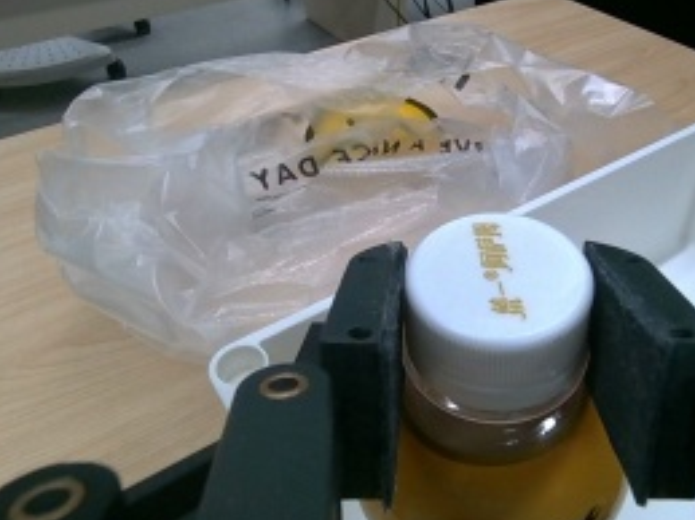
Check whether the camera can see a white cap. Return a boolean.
true
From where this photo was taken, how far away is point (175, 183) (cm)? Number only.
27.5
